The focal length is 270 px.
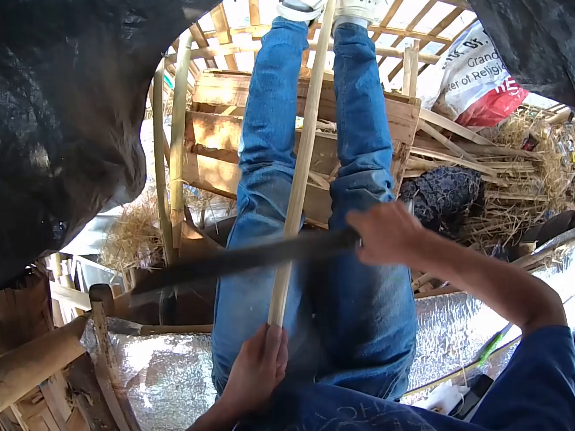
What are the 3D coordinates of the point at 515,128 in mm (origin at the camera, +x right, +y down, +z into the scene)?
(1108, -417, 894)

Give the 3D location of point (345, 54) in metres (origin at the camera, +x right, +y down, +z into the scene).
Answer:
(0.122, -0.343, 0.485)

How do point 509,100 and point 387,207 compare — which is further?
point 509,100

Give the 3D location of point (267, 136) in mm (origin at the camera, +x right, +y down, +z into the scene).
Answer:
(-35, -133, 437)

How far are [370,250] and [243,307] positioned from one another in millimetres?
192

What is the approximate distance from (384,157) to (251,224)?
0.858 feet

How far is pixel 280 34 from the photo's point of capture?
44.5 centimetres

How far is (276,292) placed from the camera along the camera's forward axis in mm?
326

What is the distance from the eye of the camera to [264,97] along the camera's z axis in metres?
0.447

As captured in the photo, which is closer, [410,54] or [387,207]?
[387,207]

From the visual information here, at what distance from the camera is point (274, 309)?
31.9 centimetres

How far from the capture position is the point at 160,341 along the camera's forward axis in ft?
1.521

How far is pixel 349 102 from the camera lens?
484mm

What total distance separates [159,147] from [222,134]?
0.177 metres

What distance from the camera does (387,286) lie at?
1.234ft

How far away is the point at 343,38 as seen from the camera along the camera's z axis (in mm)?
481

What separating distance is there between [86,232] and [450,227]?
1430 millimetres

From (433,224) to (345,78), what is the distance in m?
0.529

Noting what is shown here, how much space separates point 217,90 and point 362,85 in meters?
0.384

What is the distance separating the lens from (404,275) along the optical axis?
39.8 centimetres
